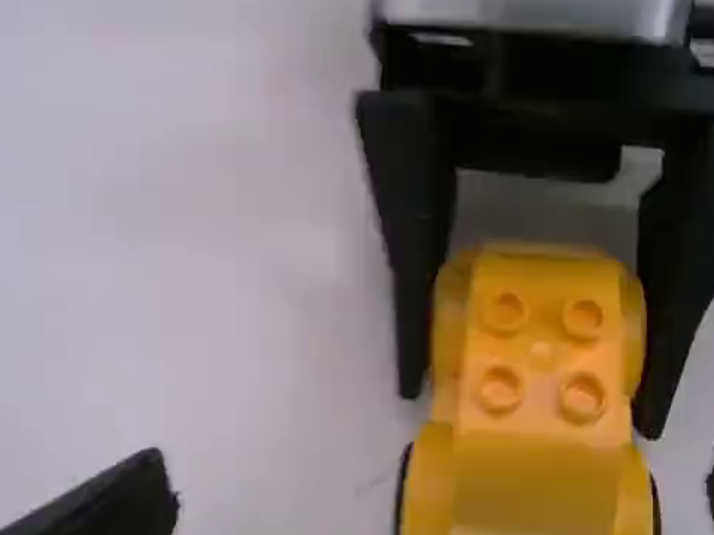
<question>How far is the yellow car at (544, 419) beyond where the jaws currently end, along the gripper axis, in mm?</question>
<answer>27 mm ahead.</answer>
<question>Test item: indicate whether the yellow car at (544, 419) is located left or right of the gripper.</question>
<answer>Right.</answer>
